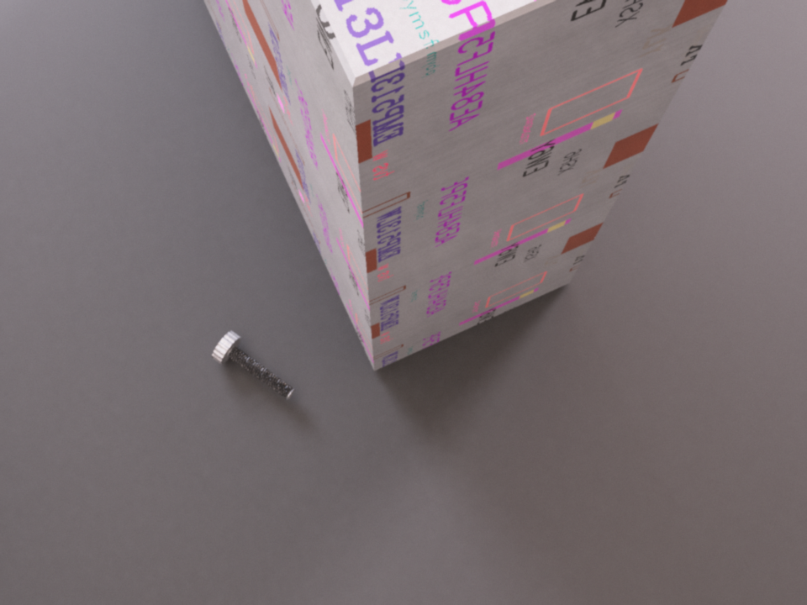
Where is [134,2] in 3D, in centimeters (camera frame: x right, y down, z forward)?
(-8.3, -9.2, 41.7)

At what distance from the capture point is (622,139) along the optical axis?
0.264m

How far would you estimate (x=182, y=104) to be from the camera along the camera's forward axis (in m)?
0.410

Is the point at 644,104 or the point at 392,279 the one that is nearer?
the point at 644,104

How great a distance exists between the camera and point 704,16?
0.213 metres

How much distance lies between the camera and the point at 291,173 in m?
0.369

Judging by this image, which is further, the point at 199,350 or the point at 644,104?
the point at 199,350

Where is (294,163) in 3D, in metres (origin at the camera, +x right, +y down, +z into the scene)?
(-0.027, -0.035, 0.340)

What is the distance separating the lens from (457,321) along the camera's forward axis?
37.6 centimetres

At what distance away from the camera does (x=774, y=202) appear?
405mm

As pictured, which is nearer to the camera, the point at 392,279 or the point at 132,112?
the point at 392,279

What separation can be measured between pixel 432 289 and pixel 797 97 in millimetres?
157

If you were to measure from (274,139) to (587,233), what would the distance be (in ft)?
0.310

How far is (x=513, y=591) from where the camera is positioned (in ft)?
1.246

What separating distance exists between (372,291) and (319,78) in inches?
3.62

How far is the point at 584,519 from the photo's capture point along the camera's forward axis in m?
0.384

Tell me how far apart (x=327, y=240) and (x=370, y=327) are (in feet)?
0.093
